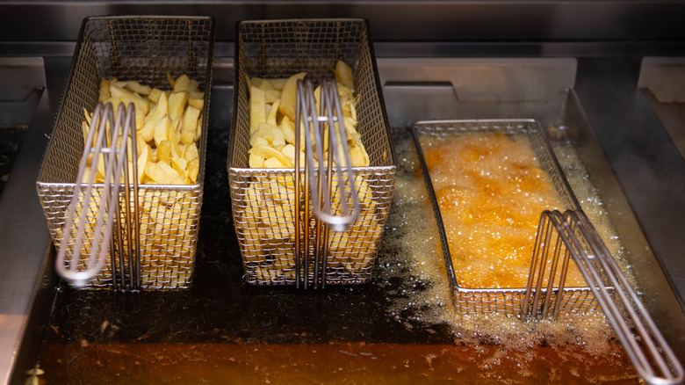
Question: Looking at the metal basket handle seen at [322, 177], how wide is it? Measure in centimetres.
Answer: The metal basket handle seen at [322, 177]: about 5.1 cm.

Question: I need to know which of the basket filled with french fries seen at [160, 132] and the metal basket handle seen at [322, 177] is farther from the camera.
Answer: The basket filled with french fries is the more distant one.

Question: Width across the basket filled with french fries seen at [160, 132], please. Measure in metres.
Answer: 0.163 m

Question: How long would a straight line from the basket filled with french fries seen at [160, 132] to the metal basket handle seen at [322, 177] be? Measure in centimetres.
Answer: That's roughly 25.8 cm.

